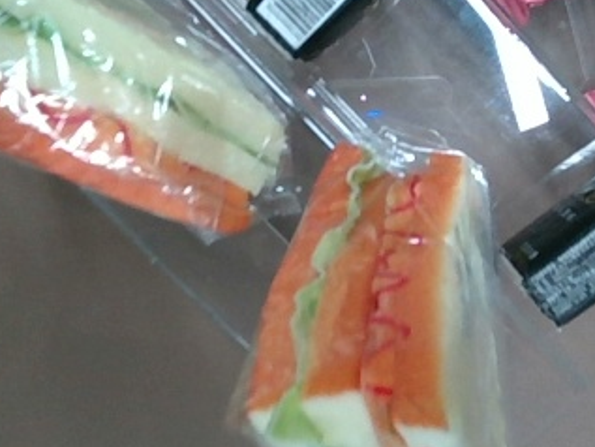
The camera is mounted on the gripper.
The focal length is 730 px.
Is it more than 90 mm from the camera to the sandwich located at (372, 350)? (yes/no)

Yes.

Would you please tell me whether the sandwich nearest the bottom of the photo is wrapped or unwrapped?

It is wrapped in clear plastic.

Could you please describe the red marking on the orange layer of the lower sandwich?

A wavy, squiggly red line

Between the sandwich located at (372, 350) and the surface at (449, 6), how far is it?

About 265 mm.

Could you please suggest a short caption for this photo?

Two plastic-wrapped toy-like sandwiches

